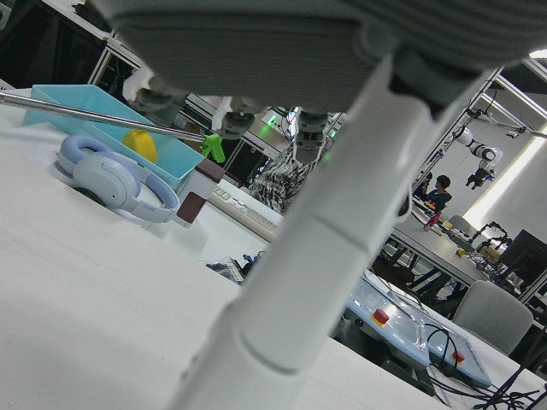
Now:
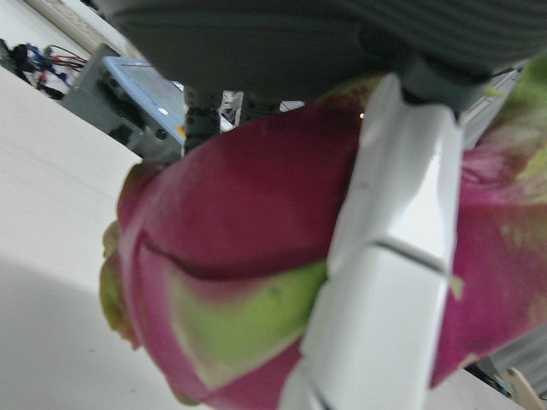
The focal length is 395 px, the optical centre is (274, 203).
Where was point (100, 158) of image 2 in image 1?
[343, 367]
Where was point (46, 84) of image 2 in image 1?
hidden
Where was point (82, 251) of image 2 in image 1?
out of view
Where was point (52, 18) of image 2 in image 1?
[248, 224]
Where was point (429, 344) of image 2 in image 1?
out of view
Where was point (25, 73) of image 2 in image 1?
hidden
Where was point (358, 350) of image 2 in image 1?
out of view
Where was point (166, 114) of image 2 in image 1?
[359, 304]
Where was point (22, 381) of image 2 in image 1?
out of view
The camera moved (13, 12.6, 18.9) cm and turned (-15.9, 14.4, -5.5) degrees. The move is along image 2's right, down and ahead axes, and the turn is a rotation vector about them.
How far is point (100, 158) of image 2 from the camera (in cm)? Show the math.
Match in image 1: (343, 367)
Lens distortion: small
Without the rotation = (343, 367) rotated by (15.9, -14.4, 5.5) degrees = (231, 249)
Disparity in x = 231 − 100 = 131 px
Pixels from centre = 231 − 274 = -43 px
Depth = (focal length × move right − pixels from centre × move ahead) / disparity = (395 × 13 − (-43) × 18.9) / 131 = (5135 − (-812.7)) / 131 = 5947.7 / 131 = 45.4 cm
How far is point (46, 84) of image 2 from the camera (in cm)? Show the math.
Match in image 1: hidden, so can't triangulate
Depth by eye ≈ 62.9 cm
